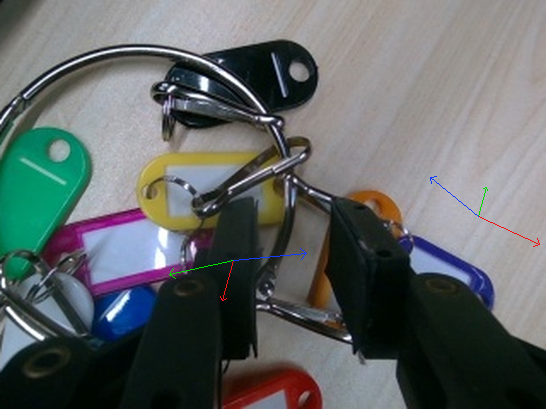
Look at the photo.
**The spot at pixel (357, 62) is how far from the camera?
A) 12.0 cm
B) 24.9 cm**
A

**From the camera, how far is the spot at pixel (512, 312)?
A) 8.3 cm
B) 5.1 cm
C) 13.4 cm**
C

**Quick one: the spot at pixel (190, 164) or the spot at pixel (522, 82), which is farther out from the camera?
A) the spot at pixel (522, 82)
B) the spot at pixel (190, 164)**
A

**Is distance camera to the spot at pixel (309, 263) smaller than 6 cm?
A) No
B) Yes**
A

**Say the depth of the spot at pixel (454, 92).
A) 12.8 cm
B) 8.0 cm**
A

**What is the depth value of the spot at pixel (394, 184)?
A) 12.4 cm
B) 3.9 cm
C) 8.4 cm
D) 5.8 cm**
A

